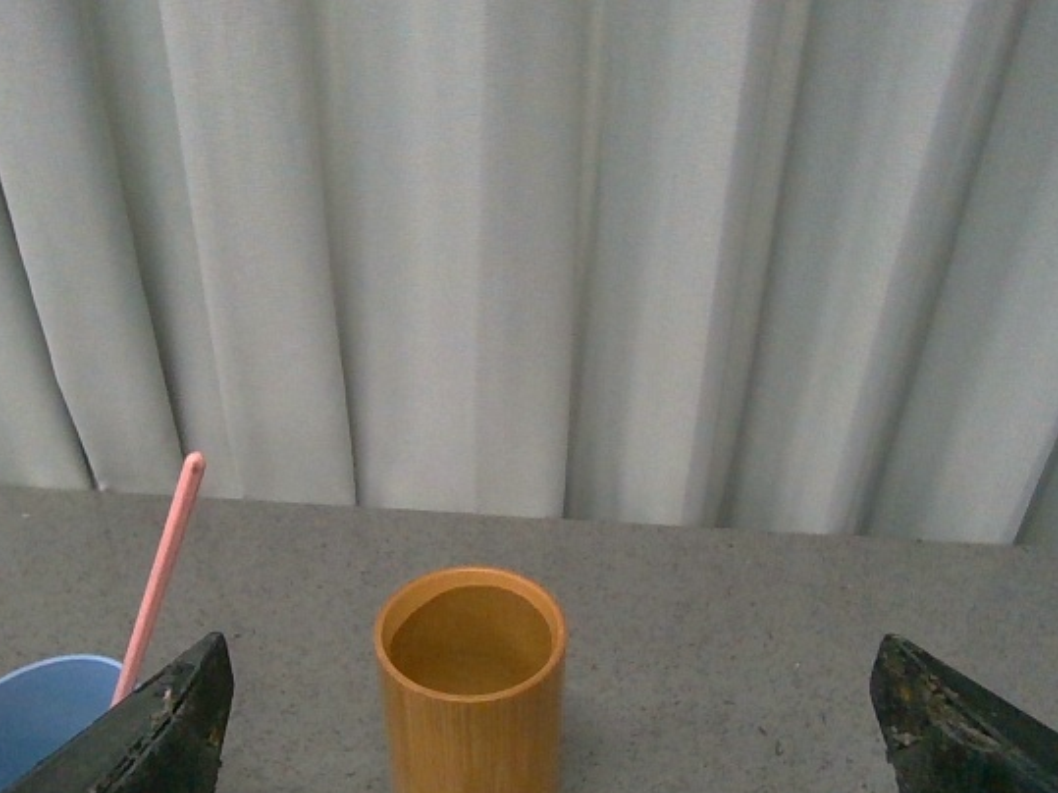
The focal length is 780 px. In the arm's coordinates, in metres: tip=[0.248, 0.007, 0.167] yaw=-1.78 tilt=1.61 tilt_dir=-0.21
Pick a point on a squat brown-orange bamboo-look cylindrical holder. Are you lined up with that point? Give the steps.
Squat brown-orange bamboo-look cylindrical holder: at (468, 727)
Where the gripper would land, going straight down: below the picture
Offset right in the picture: about -0.016 m
Offset up in the picture: about 0.150 m
Picture right, in the arm's axes = (cos(yaw), sin(yaw)) = (cos(-1.78), sin(-1.78)) = (-0.208, -0.978)
Picture up, in the arm's axes = (-sin(yaw), cos(yaw)) = (0.978, -0.208)
Move = offset right * picture right + offset up * picture up = -0.016 * (-0.208, -0.978) + 0.150 * (0.978, -0.208) = (0.150, -0.016) m
Goal = tip + move = (0.248, 0.007) + (0.150, -0.016) = (0.398, -0.009) m
Length of the move = sqrt(0.150^2 + (-0.016)^2) = 0.151 m
Lined up (within 0.02 m)? 0.151 >= 0.02, so no
